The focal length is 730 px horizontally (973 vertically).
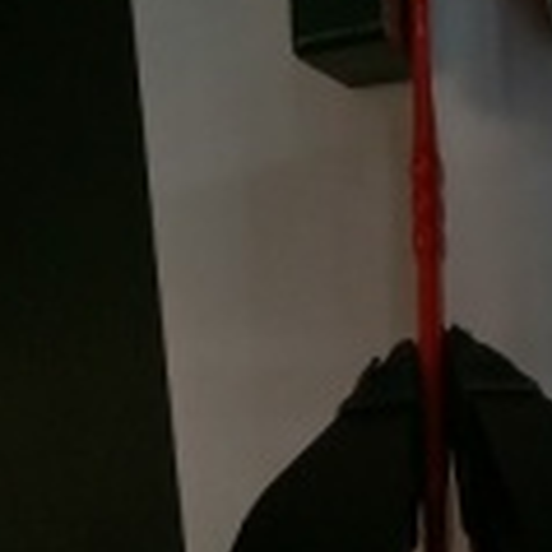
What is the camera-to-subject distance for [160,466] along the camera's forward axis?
0.712ft

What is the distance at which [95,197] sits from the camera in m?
0.225

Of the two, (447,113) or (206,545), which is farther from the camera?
(206,545)

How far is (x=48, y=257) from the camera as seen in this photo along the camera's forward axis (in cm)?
23.3

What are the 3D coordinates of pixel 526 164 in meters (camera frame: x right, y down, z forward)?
(0.060, -0.020, 0.167)

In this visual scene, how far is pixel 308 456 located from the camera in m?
0.097

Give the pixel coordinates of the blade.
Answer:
[429,178]

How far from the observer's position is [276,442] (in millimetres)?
200

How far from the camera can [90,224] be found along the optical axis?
226mm

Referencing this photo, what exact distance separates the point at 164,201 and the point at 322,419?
6.5 centimetres

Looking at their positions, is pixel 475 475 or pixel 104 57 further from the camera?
pixel 104 57

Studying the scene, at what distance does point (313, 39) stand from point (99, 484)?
128 mm

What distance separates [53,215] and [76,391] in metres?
0.040

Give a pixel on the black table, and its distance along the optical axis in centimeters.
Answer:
[6, 266], 24.1 centimeters

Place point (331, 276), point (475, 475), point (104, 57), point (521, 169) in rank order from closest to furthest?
1. point (475, 475)
2. point (521, 169)
3. point (331, 276)
4. point (104, 57)

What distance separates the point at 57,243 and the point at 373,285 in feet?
0.332

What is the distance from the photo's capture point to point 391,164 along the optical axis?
0.600ft

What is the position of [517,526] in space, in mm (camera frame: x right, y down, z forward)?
(27, 21, 78)

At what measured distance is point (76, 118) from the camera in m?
0.227
